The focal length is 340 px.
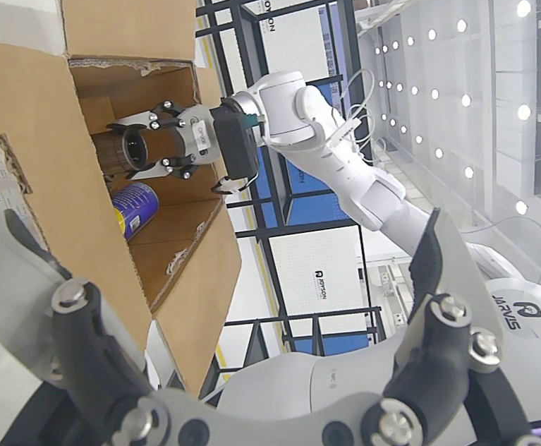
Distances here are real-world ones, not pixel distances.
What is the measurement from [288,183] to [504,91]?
4.672 meters

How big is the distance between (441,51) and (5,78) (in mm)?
6604

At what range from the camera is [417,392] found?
2.60 inches

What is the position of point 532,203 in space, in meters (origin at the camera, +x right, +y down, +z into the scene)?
(3.592, -0.259, 4.528)

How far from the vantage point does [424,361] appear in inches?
2.79

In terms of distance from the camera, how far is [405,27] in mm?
5695

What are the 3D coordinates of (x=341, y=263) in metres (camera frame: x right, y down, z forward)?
(0.765, 0.438, 3.716)

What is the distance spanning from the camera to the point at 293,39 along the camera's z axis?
2.962 metres

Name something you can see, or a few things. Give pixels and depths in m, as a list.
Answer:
- dark hollow metal cylinder (139, 147): 0.397 m

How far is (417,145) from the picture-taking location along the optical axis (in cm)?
618.9

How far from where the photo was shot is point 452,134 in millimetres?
5603

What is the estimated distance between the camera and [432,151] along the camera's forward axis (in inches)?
236.19

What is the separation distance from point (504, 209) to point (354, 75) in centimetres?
512.5

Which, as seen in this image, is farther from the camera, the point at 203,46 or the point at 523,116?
the point at 523,116

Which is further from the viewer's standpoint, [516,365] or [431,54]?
[431,54]

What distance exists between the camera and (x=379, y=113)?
6283 mm

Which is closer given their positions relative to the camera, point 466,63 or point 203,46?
point 203,46

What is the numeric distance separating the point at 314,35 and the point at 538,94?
3.333 meters
